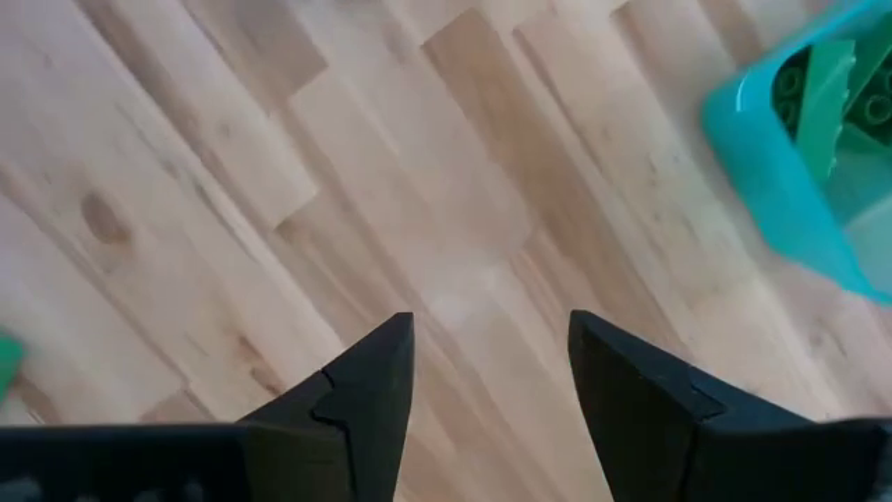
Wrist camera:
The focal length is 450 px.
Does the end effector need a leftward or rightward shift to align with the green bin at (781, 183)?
right

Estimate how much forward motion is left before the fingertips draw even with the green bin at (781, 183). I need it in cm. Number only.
11.1

